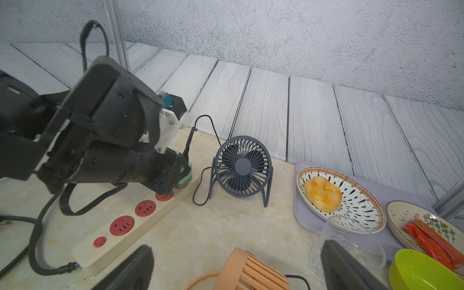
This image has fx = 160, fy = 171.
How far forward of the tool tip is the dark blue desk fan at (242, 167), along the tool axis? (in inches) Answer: ~9.6 inches
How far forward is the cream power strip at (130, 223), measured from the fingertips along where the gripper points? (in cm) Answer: ~14.5 centimetres
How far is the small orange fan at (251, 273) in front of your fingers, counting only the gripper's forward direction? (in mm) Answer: ~29 millimetres
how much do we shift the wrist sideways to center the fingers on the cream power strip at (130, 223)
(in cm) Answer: left 17.9 centimetres
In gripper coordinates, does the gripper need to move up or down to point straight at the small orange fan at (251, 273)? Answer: down
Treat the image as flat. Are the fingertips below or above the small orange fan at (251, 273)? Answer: above
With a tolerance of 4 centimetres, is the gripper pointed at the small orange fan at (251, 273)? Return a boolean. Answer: false
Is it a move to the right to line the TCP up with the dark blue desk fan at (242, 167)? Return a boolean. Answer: true
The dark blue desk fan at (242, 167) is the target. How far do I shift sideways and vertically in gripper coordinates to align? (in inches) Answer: right 1.0 inches and down 3.7 inches
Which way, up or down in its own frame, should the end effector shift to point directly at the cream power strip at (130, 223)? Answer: down
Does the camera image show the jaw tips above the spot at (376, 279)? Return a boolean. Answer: true
